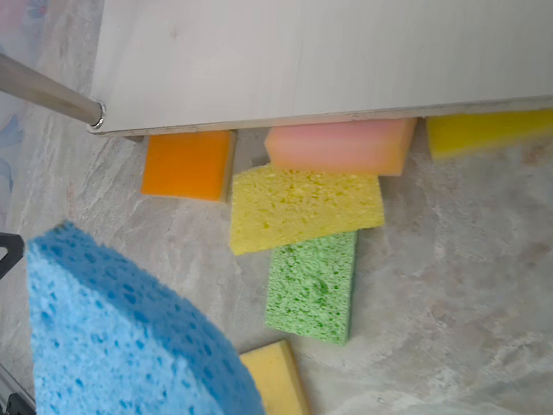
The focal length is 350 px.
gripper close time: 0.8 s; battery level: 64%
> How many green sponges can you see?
Just one
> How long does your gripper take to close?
My gripper takes 0.8 s to close.
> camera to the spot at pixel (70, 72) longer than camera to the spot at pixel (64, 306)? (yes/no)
Yes
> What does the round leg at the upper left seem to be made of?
It seems to be made of shiny metal.
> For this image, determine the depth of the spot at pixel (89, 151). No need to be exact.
Around 494 mm.
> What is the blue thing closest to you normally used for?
It is a sponge, normally used for wiping and cleaning surfaces or dishes.
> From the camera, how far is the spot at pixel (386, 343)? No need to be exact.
Looks like 290 mm.
